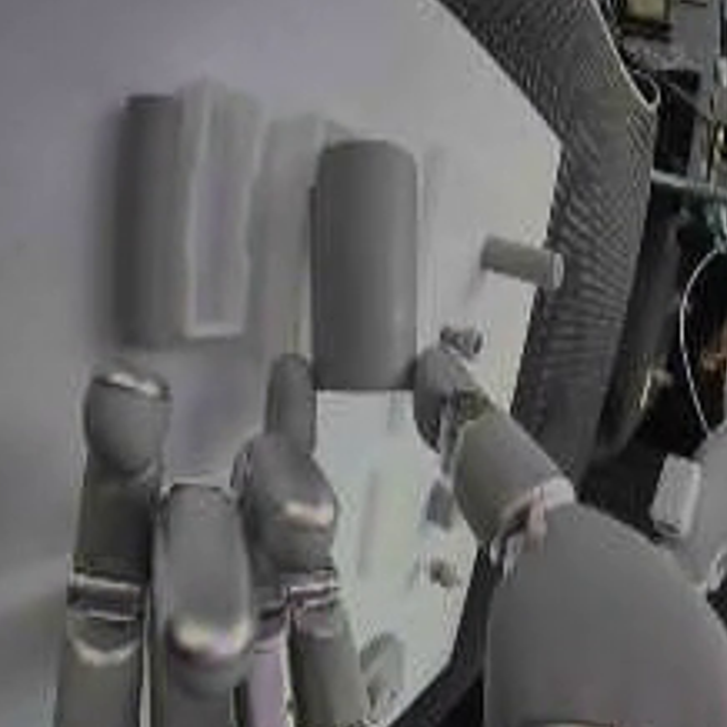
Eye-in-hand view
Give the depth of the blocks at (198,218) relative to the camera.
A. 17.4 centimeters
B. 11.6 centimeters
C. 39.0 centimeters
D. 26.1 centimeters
B. 11.6 centimeters
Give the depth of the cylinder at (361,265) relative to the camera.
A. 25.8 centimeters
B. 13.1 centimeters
B. 13.1 centimeters
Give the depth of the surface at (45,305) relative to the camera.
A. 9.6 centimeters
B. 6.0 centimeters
A. 9.6 centimeters
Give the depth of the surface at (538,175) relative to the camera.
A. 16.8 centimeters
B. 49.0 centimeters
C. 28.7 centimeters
C. 28.7 centimeters
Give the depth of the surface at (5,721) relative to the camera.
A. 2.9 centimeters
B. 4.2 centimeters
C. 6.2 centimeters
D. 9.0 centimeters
D. 9.0 centimeters
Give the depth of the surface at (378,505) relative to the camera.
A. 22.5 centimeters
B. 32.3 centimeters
A. 22.5 centimeters
